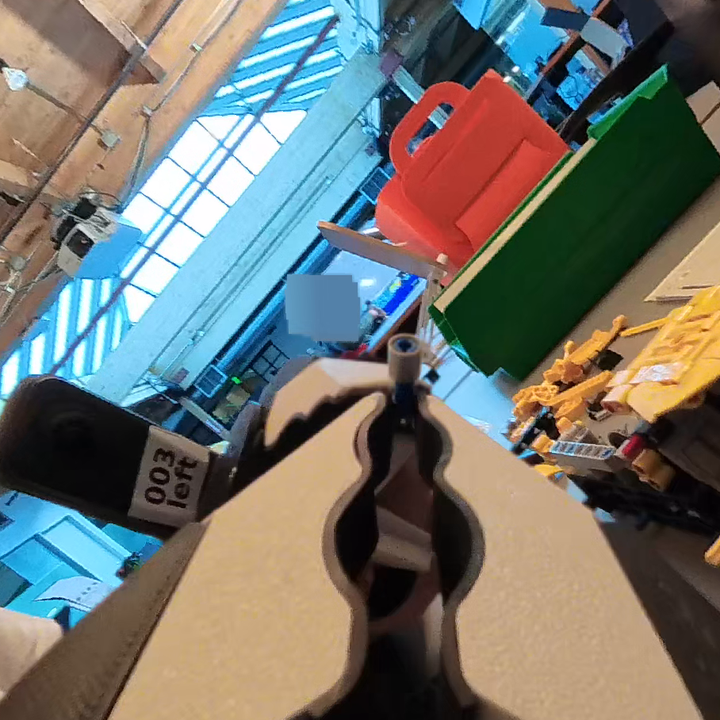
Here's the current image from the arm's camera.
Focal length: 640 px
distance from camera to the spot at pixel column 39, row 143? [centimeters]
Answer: 503.0 centimeters
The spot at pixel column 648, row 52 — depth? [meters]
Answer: 1.126 meters
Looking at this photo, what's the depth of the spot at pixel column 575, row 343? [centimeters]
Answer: 51.0 centimeters
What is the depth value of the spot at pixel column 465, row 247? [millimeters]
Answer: 1162 millimeters
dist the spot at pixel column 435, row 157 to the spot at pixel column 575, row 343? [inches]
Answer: 27.8 inches
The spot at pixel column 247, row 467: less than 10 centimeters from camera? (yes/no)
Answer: No
